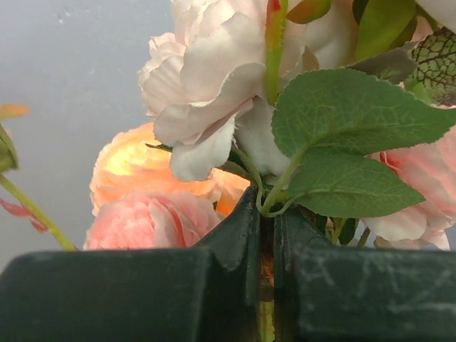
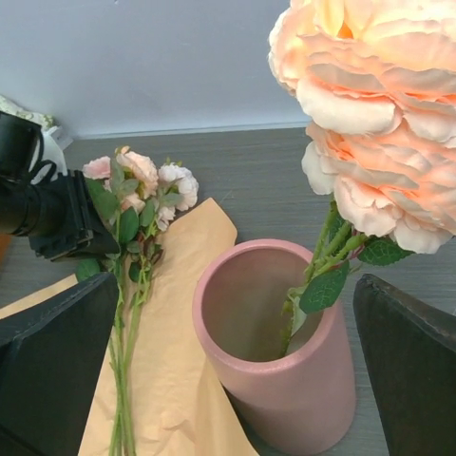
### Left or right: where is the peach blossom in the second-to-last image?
Left.

